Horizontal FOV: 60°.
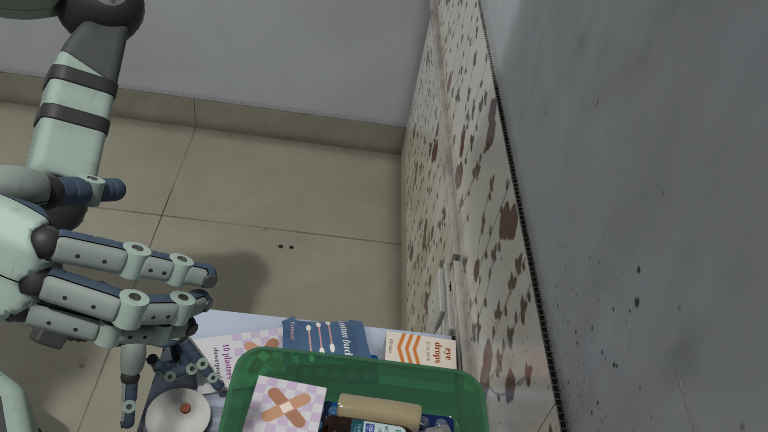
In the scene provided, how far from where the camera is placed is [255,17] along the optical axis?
65.17 inches

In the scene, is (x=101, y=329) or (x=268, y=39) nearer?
(x=101, y=329)

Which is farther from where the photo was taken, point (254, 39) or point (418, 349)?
point (254, 39)

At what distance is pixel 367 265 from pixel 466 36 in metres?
0.659

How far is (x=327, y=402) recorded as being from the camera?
76.3 centimetres

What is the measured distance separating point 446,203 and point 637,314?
0.631 meters

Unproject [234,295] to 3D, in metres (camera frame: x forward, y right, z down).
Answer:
(1.466, -0.331, 0.176)

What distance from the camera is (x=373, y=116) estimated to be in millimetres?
1850

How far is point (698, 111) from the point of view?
38.7cm

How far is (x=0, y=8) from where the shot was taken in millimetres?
661

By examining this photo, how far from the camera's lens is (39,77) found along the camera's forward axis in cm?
177.9

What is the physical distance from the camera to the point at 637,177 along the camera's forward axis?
45.3 centimetres

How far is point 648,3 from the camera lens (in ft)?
1.539

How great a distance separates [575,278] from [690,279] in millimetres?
167

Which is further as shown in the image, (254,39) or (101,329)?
(254,39)

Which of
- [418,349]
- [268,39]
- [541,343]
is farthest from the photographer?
[268,39]

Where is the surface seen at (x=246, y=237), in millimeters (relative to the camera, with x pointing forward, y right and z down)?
(1599, -332, 52)

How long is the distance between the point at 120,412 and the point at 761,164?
119.2 centimetres

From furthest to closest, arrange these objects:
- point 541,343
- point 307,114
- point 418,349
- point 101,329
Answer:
point 307,114 → point 418,349 → point 541,343 → point 101,329

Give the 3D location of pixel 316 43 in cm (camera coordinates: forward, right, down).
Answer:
(170.1, -17.3, -44.3)

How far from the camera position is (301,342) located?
2.621 feet

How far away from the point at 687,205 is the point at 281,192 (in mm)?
1422

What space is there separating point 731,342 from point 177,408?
23.05 inches
